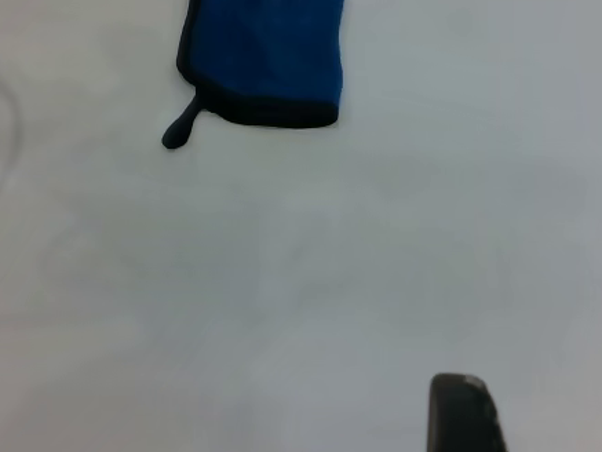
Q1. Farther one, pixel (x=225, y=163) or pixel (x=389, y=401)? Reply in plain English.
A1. Pixel (x=225, y=163) is farther.

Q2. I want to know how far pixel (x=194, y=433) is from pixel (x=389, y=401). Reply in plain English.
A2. About 10.9 cm.

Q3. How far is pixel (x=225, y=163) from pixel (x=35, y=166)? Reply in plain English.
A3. Around 12.3 cm.

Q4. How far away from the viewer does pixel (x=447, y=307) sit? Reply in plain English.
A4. Pixel (x=447, y=307) sits about 49.9 cm away.

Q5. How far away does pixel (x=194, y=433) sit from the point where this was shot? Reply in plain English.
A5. 46.4 cm from the camera.

